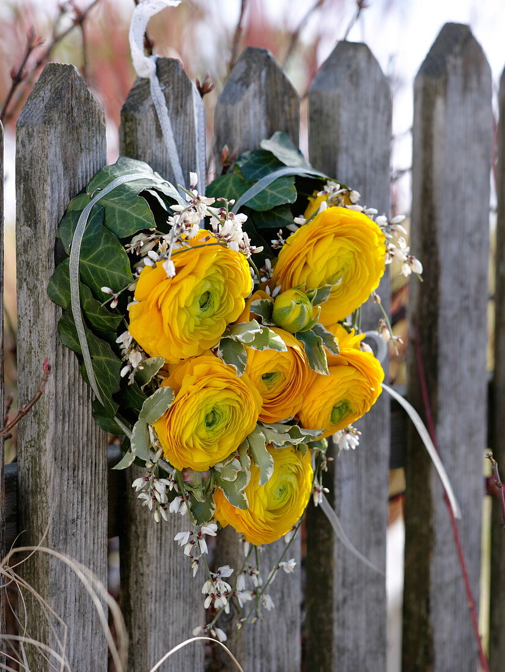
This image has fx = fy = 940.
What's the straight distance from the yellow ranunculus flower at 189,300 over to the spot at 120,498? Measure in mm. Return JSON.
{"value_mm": 217}
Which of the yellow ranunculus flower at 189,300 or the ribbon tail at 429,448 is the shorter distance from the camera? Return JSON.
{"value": "yellow ranunculus flower"}
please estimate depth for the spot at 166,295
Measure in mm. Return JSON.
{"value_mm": 566}
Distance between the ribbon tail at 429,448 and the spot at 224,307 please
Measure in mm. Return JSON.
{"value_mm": 247}
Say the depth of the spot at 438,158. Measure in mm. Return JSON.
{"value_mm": 850}
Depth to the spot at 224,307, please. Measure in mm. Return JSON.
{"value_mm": 575}
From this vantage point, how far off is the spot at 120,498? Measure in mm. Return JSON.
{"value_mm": 714}
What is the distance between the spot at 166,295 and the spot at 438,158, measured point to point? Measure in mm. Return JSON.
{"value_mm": 383}
